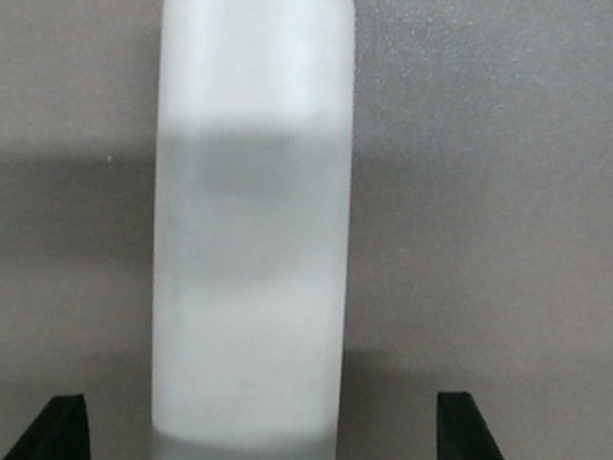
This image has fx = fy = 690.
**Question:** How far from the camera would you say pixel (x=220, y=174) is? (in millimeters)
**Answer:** Maybe 128 millimeters.

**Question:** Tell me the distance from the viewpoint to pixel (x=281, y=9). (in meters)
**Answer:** Maybe 0.124 meters.

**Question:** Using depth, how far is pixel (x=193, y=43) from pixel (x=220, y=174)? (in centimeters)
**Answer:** 2.5 centimeters or so.

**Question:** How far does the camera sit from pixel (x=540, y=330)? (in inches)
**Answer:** Around 7.4 inches.

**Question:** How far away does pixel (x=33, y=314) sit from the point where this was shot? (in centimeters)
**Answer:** Around 18.9 centimeters.

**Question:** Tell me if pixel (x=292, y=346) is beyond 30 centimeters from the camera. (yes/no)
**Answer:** no

